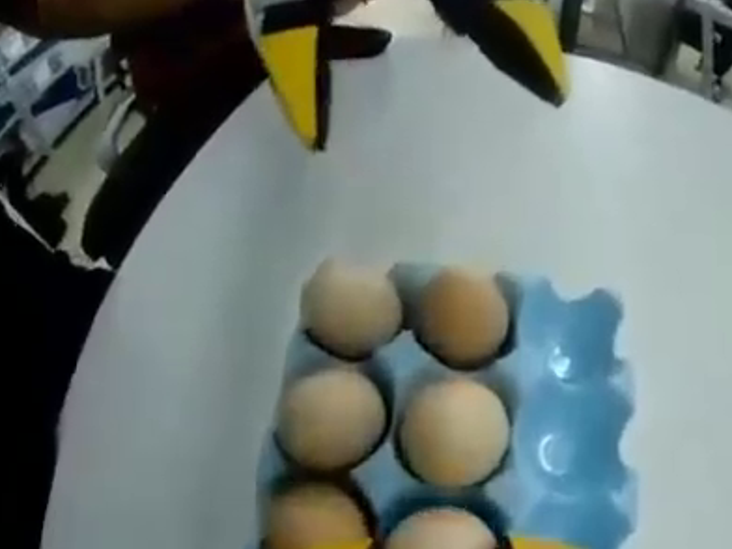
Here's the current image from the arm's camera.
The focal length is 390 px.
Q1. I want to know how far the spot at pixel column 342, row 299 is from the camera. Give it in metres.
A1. 0.155m

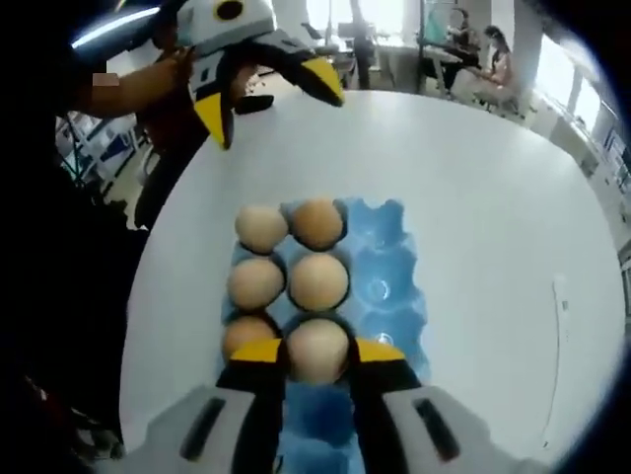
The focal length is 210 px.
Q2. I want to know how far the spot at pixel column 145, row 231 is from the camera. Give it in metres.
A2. 0.243m

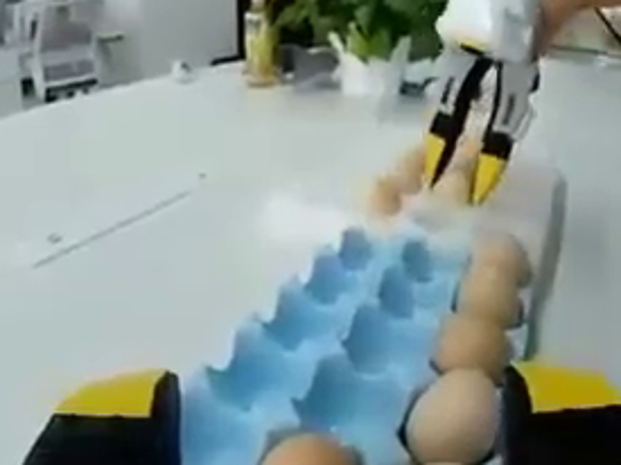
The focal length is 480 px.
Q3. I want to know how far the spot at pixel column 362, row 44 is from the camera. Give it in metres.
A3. 0.801m

